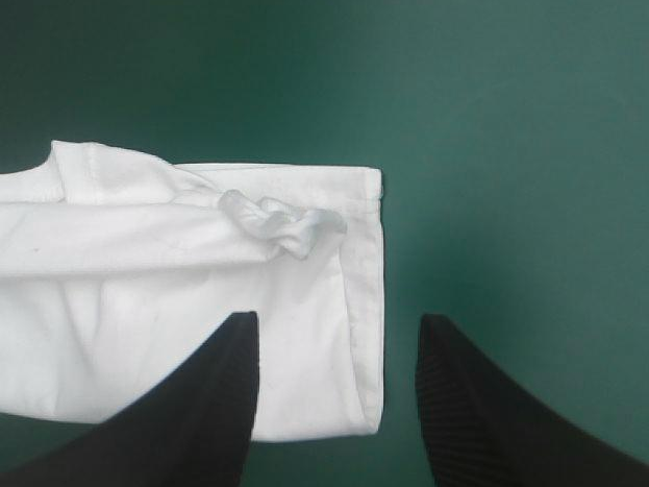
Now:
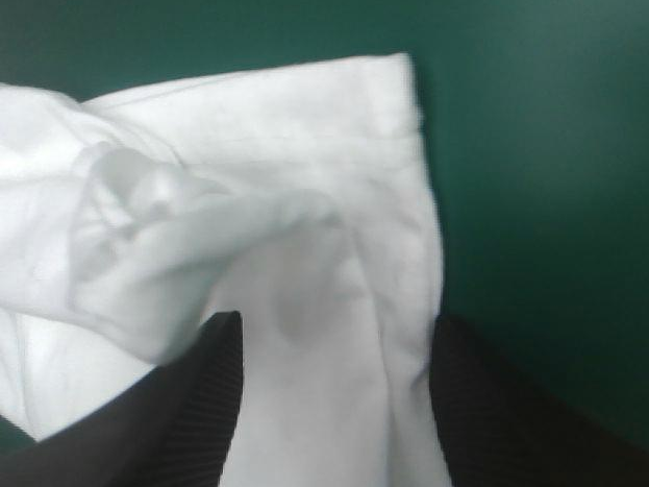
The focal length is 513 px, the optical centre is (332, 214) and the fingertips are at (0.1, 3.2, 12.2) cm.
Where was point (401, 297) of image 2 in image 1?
[363, 271]
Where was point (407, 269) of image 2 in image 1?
[367, 258]
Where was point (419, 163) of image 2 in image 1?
[378, 212]
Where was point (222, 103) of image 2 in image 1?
[280, 177]
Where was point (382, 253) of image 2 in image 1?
[353, 252]
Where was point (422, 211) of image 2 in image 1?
[377, 232]
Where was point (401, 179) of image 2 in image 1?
[372, 218]
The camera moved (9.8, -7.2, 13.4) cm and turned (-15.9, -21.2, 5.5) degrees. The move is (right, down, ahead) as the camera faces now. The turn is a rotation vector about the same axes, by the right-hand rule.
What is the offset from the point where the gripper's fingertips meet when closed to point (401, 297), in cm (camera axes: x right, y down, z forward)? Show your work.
Same point in image 1: (363, 271)
Lens distortion: small
Corrected for the turn = (363, 271) rotated by (15.9, 21.2, -5.5) degrees = (569, 111)
Parallax in y = 111 − 297 = -186 px
Pixels from centre = 111 − 214 = -103 px
Depth = (focal length × move down − pixels from centre × move ahead) ÷ parallax = (513 × (-7.2) − (-103) × 13.4) ÷ (-186) = (-3693.6 − (-1380.2)) ÷ (-186) = -2313.4 ÷ (-186) = 12.4 cm
Right of the camera = (x − centre x) × depth ÷ focal length = (401 − 332) × 12.4 ÷ 513 = 1.7 cm
Down from the camera = (y − centre y) × depth ÷ focal length = (297 − 214) × 12.4 ÷ 513 = 2.0 cm
Offset = (right, down, depth) − fingertips = (1.7, 2.0, 12.4) − (0.1, 3.2, 12.2) = (1.6, -1.2, 0.2) cm
Between the fingers? maybe
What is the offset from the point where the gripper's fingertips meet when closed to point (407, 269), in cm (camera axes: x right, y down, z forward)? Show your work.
Same point in image 1: (367, 258)
Lens distortion: small
Corrected for the turn = (367, 258) rotated by (15.9, 21.2, -5.5) degrees = (573, 96)
Parallax in y = 96 − 269 = -173 px
Pixels from centre = 96 − 214 = -118 px
Depth = (focal length × move down − pixels from centre × move ahead) ÷ parallax = (513 × (-7.2) − (-118) × 13.4) ÷ (-173) = (-3693.6 − (-1581.2)) ÷ (-173) = -2112.4 ÷ (-173) = 12.2 cm
Right of the camera = (x − centre x) × depth ÷ focal length = (407 − 332) × 12.2 ÷ 513 = 1.8 cm
Down from the camera = (y − centre y) × depth ÷ focal length = (269 − 214) × 12.2 ÷ 513 = 1.3 cm
Offset = (right, down, depth) − fingertips = (1.8, 1.3, 12.2) − (0.1, 3.2, 12.2) = (1.7, -1.9, 0.0) cm
Between the fingers? no
